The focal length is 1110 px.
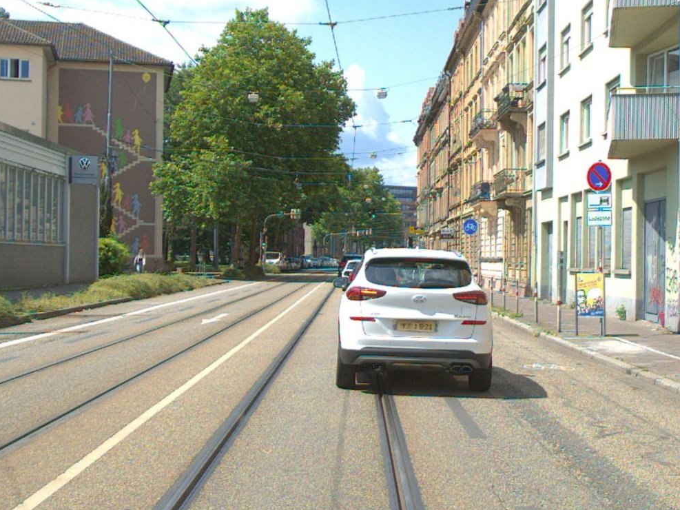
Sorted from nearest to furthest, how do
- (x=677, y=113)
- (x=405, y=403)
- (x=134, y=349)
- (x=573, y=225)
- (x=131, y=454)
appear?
(x=131, y=454)
(x=405, y=403)
(x=134, y=349)
(x=677, y=113)
(x=573, y=225)

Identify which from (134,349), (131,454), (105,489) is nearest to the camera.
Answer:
(105,489)

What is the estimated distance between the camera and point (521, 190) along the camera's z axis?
47102mm

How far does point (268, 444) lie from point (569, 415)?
3541mm

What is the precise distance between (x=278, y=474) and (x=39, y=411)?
3.81 m

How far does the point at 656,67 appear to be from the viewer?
27.7m

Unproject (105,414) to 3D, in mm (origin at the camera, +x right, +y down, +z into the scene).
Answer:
(-2204, 1427, 10581)

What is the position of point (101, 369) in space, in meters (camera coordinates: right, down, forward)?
(-3.12, 1.44, 14.75)

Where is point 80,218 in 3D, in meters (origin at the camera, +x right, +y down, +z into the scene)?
(-12.24, -1.66, 53.12)

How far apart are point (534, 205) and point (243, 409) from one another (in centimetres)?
3298

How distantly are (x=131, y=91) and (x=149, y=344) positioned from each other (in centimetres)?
6075

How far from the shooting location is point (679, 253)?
23758 mm

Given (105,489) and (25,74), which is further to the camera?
(25,74)

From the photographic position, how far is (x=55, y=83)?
76.5 metres

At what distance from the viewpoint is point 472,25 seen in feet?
213

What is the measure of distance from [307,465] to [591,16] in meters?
28.2

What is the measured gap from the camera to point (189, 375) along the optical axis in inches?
556

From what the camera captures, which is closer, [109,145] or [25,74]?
[109,145]

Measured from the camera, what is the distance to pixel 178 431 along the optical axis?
31.7ft

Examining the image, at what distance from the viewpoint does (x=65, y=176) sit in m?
50.5

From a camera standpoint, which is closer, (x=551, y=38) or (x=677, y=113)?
(x=677, y=113)

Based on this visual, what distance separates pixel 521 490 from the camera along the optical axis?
737 centimetres

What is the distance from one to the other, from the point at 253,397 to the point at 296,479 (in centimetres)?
443
